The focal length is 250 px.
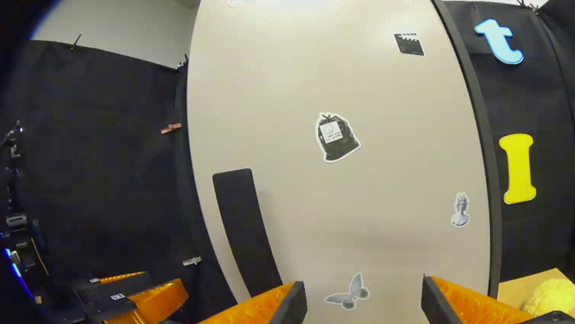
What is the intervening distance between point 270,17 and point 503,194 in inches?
34.87

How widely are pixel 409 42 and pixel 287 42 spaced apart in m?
0.153

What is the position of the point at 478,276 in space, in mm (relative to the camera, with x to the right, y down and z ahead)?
(245, 179, 224)

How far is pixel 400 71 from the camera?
25.3 cm

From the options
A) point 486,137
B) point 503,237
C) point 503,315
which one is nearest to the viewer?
point 503,315

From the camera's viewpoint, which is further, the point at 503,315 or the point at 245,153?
the point at 245,153

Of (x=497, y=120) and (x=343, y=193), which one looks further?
(x=497, y=120)

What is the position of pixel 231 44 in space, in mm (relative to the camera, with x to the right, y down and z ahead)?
(-86, -175, 292)

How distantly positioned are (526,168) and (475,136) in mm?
654

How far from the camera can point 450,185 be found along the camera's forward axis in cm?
23.8

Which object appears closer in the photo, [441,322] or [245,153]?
[441,322]

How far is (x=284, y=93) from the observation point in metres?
0.277

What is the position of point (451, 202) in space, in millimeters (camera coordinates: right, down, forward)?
(189, 54, 237)

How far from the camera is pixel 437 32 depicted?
244mm

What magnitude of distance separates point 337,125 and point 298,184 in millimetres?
85

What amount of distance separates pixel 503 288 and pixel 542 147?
58.0 centimetres

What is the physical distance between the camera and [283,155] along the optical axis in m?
0.275

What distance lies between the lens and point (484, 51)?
58.4cm

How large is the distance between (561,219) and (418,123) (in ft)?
2.999

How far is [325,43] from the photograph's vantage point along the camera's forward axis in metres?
0.271

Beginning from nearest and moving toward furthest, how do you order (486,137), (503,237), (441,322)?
(441,322) → (486,137) → (503,237)

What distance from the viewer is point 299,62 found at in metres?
0.275

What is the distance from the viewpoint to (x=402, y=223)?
248mm
